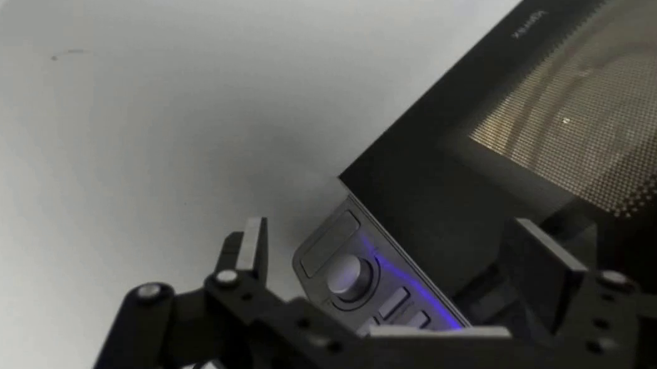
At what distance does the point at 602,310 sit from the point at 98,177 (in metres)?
0.299

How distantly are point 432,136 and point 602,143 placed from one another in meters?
0.111

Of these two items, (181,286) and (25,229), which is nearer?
(25,229)

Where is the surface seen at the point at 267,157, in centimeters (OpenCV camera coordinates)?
(-4.9, -2.1, 33.7)

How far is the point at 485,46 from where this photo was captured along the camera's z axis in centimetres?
34.6

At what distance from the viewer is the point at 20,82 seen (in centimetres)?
25.3

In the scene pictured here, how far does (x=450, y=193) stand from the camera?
28.2cm

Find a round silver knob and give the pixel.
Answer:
(347,276)

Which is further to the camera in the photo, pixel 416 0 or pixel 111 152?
pixel 416 0

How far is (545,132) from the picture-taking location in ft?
0.861

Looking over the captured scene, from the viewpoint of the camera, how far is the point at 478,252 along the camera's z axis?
24.6 centimetres

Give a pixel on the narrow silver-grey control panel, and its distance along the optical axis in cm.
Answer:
(387,283), 28.3 cm

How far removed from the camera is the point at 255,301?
10.4cm

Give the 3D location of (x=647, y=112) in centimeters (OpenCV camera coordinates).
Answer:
(16.1, -3.7, 22.9)

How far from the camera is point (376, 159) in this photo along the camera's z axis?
34.9cm

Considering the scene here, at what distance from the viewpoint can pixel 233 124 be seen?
314 mm

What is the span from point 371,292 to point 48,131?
238 mm

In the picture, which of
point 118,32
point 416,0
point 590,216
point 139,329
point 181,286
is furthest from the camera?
point 181,286

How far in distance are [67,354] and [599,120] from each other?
42.1cm
